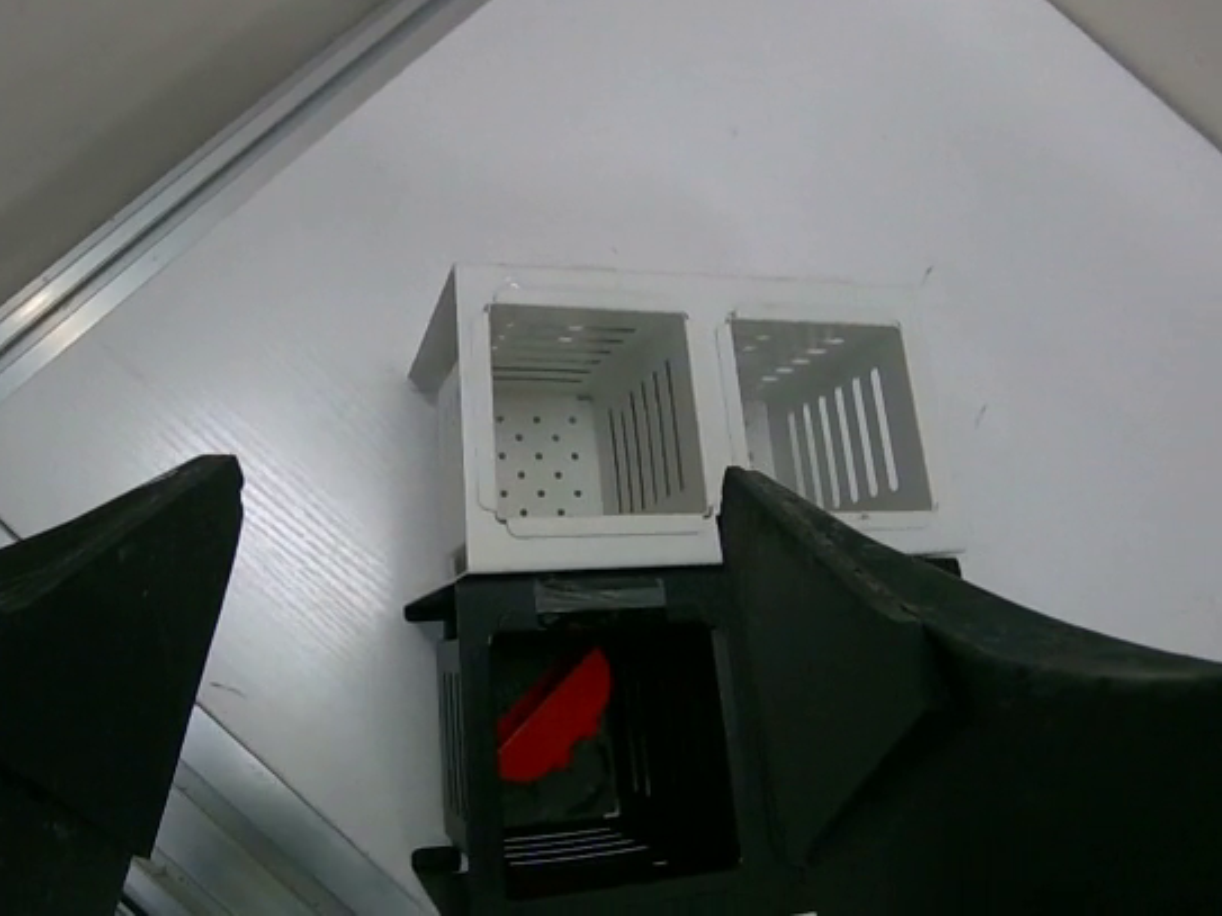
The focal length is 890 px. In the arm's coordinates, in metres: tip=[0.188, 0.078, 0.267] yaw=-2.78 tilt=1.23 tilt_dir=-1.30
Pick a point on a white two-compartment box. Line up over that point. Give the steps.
White two-compartment box: pixel (597, 397)
Where the gripper would land: (343, 610)
Gap right in the image ≈ 0.106 m
Gap up in the image ≈ 0.096 m
Image right, in the arm's axes = (cos(yaw), sin(yaw)) = (cos(-2.78), sin(-2.78)) = (-0.935, -0.354)
Image up, in the arm's axes = (-sin(yaw), cos(yaw)) = (0.354, -0.935)
Move = gap right × image right + gap up × image up = 0.106 × (-0.935, -0.354) + 0.096 × (0.354, -0.935) = (-0.065, -0.127) m
New position = tip + move = (0.188, 0.078) + (-0.065, -0.127) = (0.123, -0.049) m
Distance to move = √((-0.065)² + (-0.127)²) = 0.143 m
Lined up before the move (within 0.02 m)? 0.143 ≥ 0.02, so no
